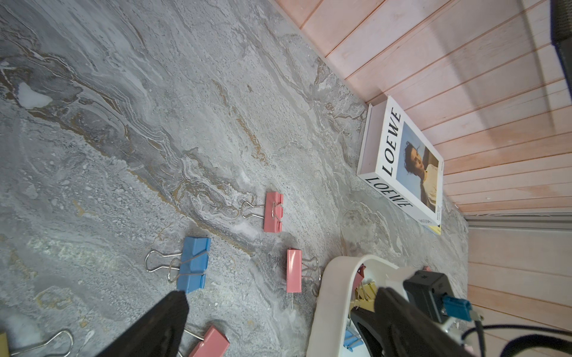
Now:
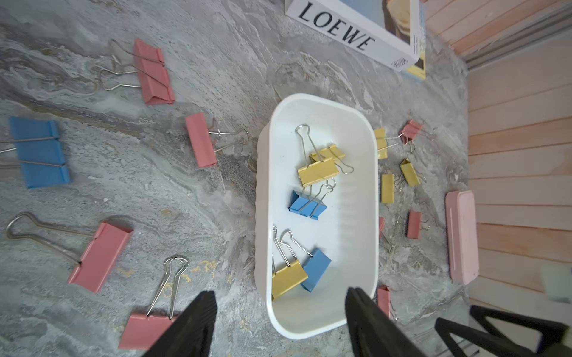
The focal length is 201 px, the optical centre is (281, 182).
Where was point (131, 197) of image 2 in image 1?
[232, 305]
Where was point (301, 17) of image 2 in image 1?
[367, 180]
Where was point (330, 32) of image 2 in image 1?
[382, 192]
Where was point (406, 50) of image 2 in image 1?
[432, 216]
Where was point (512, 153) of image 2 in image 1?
[506, 317]
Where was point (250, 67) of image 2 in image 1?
[329, 210]
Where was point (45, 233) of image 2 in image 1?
hidden
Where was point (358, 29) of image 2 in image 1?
[403, 198]
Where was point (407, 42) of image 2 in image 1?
[433, 210]
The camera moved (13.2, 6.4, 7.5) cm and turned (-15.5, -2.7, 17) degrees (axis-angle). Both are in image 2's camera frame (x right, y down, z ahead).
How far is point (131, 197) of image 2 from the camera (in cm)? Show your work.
In image 1: (232, 305)
Lens distortion: small, but non-square pixels can throw off triangulation
Depth by eye ≈ 19.5 cm
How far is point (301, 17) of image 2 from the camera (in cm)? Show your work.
In image 1: (367, 180)
Lens distortion: small, but non-square pixels can throw off triangulation
Depth by eye ≈ 28.4 cm
